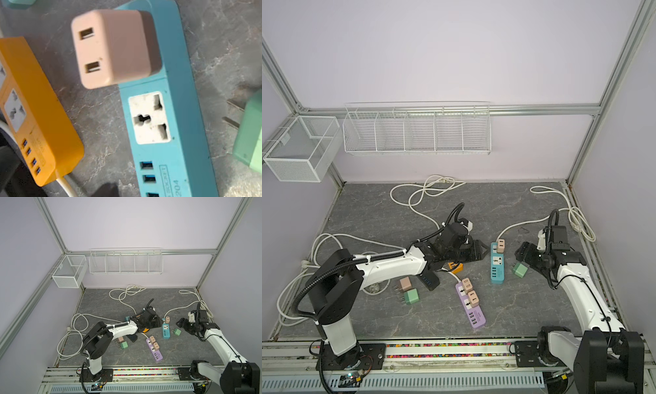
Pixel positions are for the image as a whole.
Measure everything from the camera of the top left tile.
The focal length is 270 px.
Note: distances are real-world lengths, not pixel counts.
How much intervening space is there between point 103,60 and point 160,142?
0.074 m

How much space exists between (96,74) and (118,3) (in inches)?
4.28

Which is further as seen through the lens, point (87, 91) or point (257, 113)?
point (87, 91)

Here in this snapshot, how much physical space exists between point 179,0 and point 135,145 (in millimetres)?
109

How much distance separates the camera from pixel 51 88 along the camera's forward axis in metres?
0.346

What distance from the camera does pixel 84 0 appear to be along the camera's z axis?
0.920 feet

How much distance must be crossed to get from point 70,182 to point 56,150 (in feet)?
0.199

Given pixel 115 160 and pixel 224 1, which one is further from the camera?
pixel 115 160

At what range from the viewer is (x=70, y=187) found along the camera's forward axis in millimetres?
339

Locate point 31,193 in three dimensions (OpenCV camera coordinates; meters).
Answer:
(-0.107, 0.099, 0.393)

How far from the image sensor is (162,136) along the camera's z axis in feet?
0.650

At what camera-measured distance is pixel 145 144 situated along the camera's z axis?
0.211 m

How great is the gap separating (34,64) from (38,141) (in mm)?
85

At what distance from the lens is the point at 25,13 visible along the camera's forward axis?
360 mm

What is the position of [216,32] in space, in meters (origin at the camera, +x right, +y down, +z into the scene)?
(0.061, -0.044, 0.182)

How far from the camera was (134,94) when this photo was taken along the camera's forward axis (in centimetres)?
21.0

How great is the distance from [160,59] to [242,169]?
9.5cm

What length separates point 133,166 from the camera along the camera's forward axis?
0.902 feet

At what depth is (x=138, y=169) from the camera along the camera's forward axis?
222mm

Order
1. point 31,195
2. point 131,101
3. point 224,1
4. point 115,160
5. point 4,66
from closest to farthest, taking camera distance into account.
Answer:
point 224,1 → point 131,101 → point 115,160 → point 4,66 → point 31,195

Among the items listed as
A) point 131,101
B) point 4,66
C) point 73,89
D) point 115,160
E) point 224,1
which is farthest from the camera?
point 4,66

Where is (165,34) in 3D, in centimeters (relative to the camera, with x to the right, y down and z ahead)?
(2.4, -4.3, 18.9)
